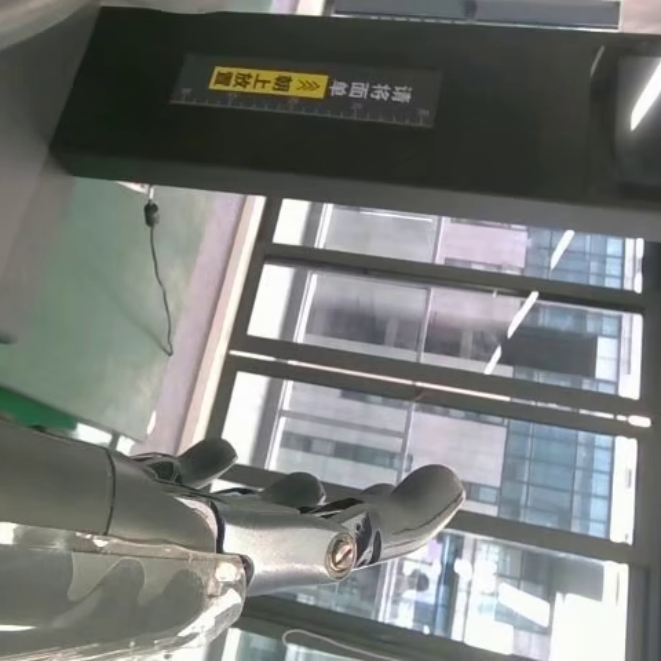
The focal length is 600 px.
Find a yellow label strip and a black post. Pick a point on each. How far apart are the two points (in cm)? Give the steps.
Yellow label strip: pixel (310, 88), depth ≈ 43.4 cm
Black post: pixel (493, 117), depth ≈ 40.7 cm
Gap across the image ≈ 13.0 cm
Depth gap = 43.4 - 40.7 = 2.7 cm
Straight-line distance = √(gap across the image² + depth gap²) = √(13.0² + 2.7²) = 13.3 cm
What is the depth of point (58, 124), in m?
0.455
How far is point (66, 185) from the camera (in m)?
0.477
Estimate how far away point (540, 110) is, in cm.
40.3
